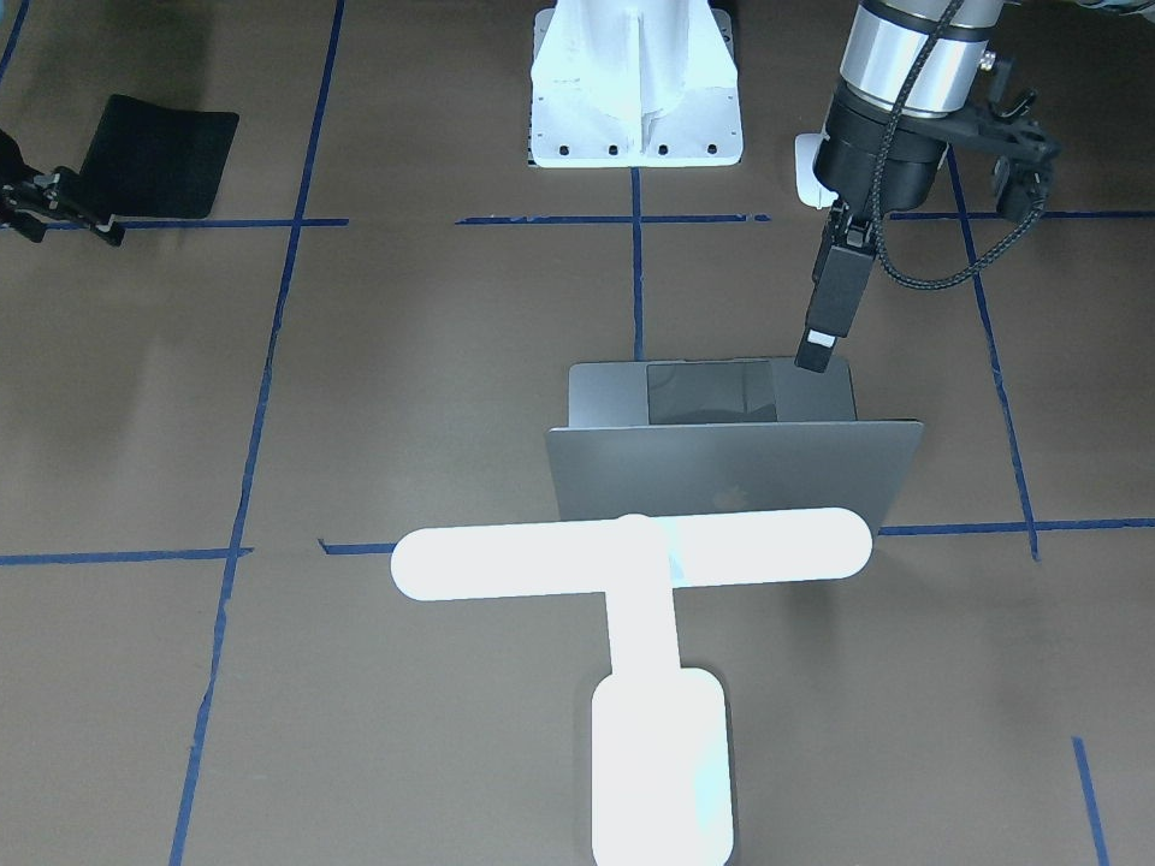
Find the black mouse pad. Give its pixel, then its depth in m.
(144, 159), 0.997 m
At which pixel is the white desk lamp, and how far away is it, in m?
(661, 786), 0.424 m
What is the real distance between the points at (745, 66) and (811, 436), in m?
0.660
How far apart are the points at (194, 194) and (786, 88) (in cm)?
74.0
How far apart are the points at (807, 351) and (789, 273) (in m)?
0.453
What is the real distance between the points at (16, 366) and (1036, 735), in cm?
110.3
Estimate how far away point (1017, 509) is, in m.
0.872
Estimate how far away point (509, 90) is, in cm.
107.1
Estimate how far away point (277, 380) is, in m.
0.888
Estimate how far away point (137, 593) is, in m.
0.788
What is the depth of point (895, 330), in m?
0.953
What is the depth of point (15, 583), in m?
0.786
